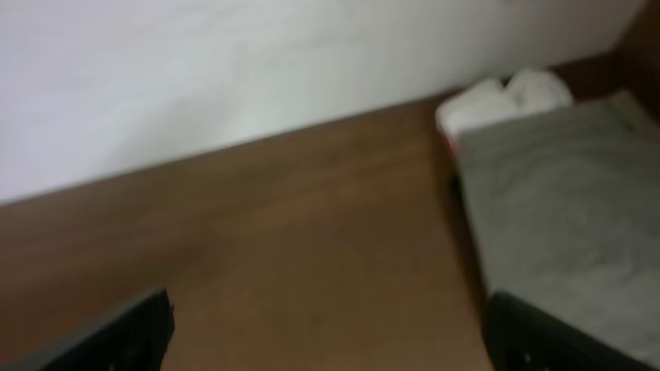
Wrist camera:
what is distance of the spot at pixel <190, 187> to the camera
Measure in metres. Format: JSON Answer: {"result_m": 0.497}
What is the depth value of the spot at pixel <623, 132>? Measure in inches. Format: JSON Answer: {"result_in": 16.5}
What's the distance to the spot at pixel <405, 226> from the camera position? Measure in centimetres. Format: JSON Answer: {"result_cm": 41.7}
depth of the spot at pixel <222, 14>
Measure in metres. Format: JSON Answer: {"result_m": 0.357}
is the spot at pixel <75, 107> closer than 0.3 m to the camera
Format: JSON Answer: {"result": false}
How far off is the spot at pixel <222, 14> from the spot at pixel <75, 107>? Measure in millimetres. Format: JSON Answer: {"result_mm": 222}
